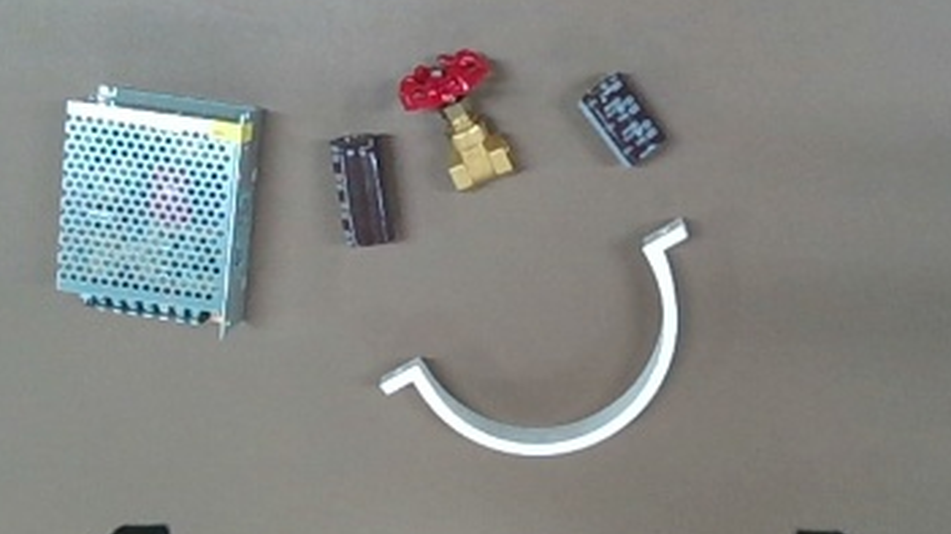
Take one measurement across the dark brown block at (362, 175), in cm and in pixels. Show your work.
True size ≈ 6.2 cm
Edges: (357, 137), (371, 244)
Size in pixels = √((371 - 357)² + (244 - 137)²) = 108 px
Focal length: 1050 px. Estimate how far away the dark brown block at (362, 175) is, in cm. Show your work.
Distance from the camera = focal length × true size / size in pixels = 1050 × 6.2 / 108 = 60.3 cm
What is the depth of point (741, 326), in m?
0.62
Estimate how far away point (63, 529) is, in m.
0.66
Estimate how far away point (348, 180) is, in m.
0.59
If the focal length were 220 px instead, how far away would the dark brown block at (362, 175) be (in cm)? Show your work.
Distance from the camera = focal length × true size / size in pixels = 220 × 6.2 / 108 = 12.6 cm
